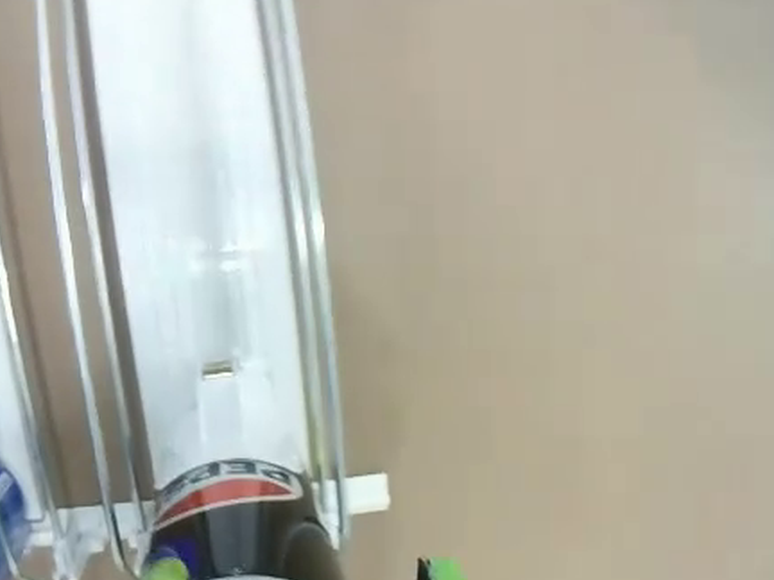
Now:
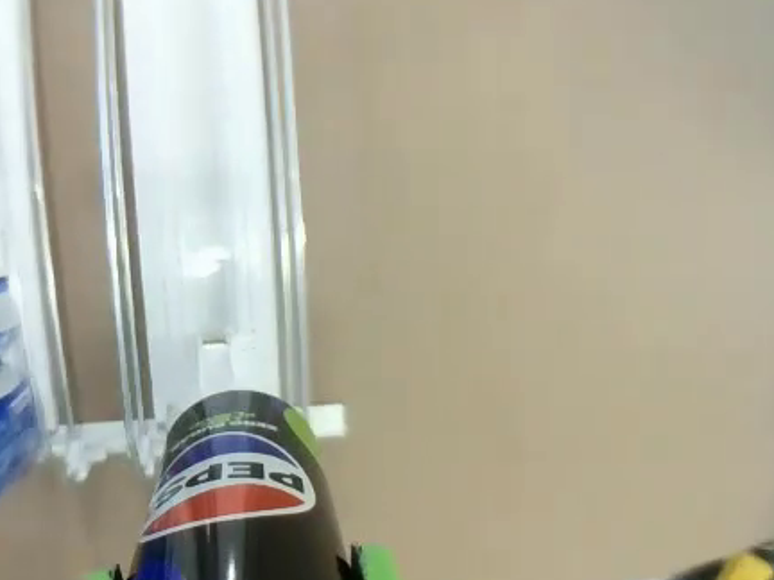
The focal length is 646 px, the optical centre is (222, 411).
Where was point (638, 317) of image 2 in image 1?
[728, 347]
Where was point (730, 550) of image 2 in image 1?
out of view
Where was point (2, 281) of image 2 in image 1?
out of view
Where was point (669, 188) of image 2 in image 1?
[760, 192]
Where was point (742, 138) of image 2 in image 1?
out of view
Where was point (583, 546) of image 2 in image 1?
out of view
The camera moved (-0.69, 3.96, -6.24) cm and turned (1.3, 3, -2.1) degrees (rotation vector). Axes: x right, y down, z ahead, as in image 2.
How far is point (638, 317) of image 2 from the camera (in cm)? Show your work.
Match in image 1: (728, 347)
Lens distortion: too large to triangulate
Estimated depth ≈ 33.5 cm
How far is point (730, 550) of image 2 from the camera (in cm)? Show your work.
Match in image 1: out of view, so can't triangulate
Estimated depth ≈ 38.8 cm
